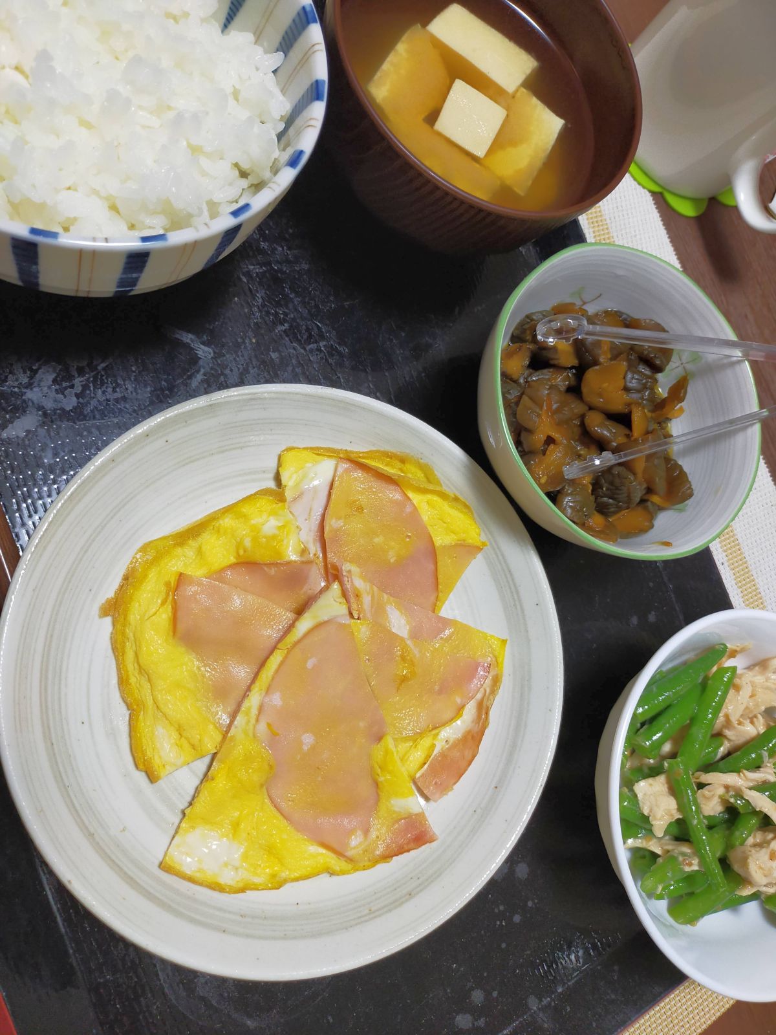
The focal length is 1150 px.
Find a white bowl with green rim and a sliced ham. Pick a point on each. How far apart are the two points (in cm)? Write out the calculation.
White bowl with green rim: at (701, 403), depth ≈ 47.5 cm
Sliced ham: at (322, 739), depth ≈ 42.1 cm
Difference across the image ≈ 20.1 cm
Depth difference = 47.5 - 42.1 = 5.4 cm
Straight-line distance = √(difference across the image² + depth difference²) = √(20.1² + 5.4²) = 20.8 cm
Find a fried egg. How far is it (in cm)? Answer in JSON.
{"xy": [302, 772], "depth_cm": 42.0}
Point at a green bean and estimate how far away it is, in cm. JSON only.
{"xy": [696, 821], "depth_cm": 44.3}
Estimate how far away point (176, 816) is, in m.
0.412
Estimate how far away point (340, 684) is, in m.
0.420
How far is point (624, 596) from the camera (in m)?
0.499
